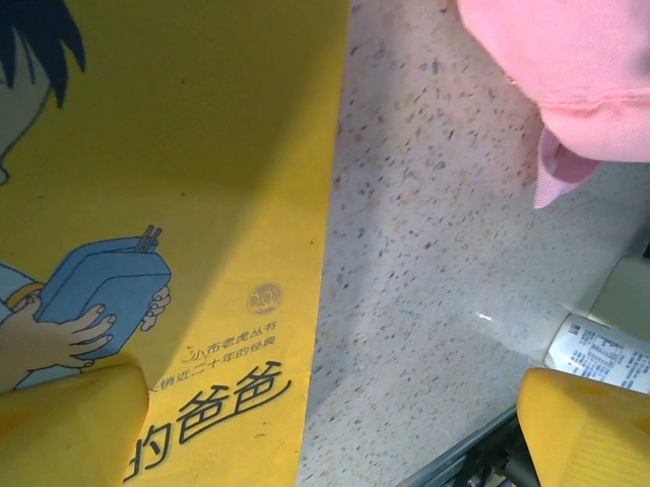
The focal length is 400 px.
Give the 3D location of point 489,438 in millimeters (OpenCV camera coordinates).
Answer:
(167, 200, 399)

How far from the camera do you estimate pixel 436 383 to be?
0.809 feet

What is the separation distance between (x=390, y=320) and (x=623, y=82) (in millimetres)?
120

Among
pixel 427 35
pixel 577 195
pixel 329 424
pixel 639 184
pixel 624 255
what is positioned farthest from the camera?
pixel 624 255

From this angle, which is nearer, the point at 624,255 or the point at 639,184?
the point at 639,184

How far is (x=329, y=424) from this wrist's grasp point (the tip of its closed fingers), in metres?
0.102

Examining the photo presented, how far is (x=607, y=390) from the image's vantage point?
0.077m

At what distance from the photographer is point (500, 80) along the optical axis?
0.157 metres

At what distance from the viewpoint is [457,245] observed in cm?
19.0

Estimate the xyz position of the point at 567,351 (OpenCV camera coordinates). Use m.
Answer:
(0.244, 0.110, 0.395)

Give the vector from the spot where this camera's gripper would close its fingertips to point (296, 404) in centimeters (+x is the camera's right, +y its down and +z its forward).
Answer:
(-1.1, 2.1, 4.2)

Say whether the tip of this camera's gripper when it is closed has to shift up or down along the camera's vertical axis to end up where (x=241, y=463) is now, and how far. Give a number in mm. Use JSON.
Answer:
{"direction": "down", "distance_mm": 38}

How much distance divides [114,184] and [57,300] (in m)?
0.025

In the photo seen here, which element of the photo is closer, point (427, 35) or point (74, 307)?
point (74, 307)

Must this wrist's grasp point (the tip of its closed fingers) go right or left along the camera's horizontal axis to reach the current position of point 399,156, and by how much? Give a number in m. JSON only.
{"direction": "right", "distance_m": 0.025}

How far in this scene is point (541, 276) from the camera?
0.965ft

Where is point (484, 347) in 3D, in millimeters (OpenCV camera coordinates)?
(113, 74, 277)

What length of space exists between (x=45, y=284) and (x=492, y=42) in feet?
0.457

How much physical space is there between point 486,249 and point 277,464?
0.486ft

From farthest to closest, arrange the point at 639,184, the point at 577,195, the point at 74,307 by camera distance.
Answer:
the point at 639,184, the point at 577,195, the point at 74,307

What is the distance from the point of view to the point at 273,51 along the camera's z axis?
0.269ft

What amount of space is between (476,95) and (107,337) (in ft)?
0.480

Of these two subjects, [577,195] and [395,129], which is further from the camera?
[577,195]

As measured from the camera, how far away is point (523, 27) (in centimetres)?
11.8

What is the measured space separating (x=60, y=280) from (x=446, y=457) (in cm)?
34.9

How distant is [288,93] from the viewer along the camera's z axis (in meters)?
0.088

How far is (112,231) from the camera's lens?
75 mm
